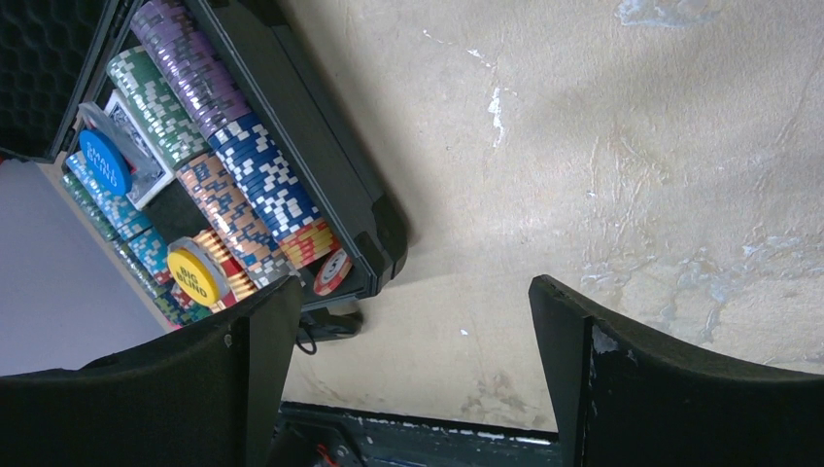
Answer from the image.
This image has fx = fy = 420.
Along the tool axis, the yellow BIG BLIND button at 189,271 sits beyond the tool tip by 3.8 inches.
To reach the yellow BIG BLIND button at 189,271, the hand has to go left.
